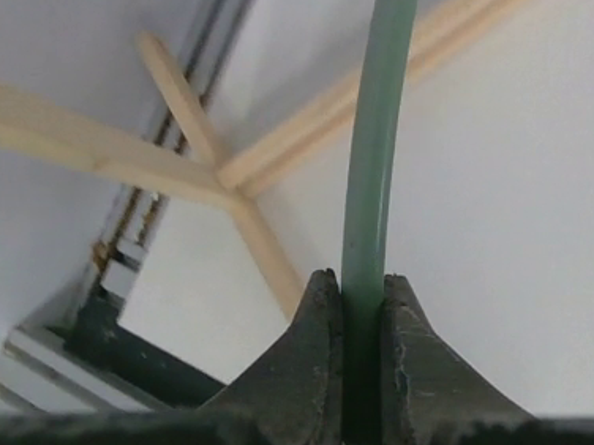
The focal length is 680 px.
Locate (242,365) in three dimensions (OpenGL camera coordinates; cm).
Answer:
(-3.4, -9.4, -45.5)

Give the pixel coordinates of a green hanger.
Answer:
(384, 65)

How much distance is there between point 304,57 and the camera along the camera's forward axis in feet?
1.526

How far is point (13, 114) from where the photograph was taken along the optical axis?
27.1 centimetres

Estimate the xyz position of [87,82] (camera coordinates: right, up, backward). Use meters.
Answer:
(-0.144, 0.097, -0.489)

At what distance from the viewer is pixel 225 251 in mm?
470

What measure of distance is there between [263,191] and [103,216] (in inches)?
6.34

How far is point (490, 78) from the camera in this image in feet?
1.359

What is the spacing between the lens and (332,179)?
17.58 inches

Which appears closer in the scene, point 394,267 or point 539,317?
point 539,317

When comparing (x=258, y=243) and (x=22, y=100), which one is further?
(x=258, y=243)

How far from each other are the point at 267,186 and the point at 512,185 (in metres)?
0.160

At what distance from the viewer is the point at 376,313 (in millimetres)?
119

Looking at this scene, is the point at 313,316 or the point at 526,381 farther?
the point at 526,381

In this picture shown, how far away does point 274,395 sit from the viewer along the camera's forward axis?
0.084 meters

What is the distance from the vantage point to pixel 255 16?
1.587 feet

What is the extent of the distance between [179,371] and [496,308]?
0.221 m

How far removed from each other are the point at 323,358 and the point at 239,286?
1.206ft
